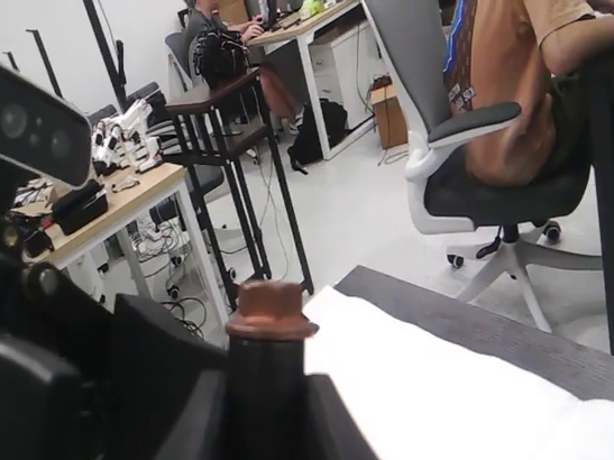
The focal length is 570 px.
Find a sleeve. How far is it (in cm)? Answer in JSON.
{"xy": [268, 438], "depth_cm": 11.4}
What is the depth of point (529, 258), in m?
1.81
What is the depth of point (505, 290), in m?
1.94
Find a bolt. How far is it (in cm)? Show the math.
Position in the image: (271, 311)
Edge pixels: (271, 339), (275, 282)
Apparent size = √((275 − 271)² + (339 − 282)²) = 57 px
Real size ≈ 1.2 cm
Distance from the camera = focal length × real size ÷ apparent size = 570 × 1.2 ÷ 57 = 12.0 cm
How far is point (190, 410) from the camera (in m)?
0.10
